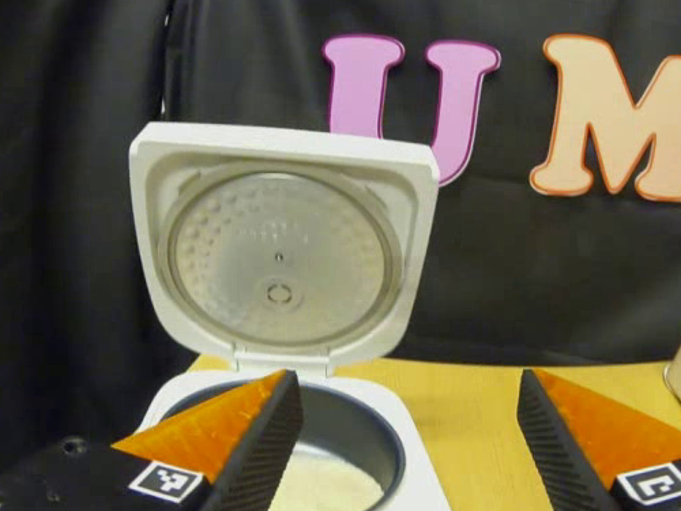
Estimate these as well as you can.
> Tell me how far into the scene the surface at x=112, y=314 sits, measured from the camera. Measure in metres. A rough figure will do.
0.71
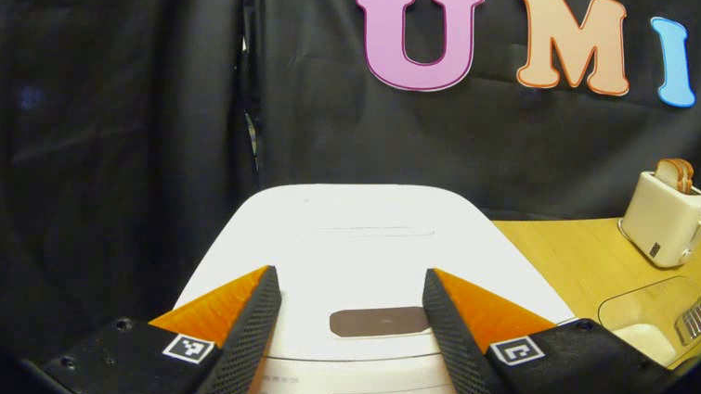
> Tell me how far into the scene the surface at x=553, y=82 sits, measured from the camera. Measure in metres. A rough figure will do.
0.51
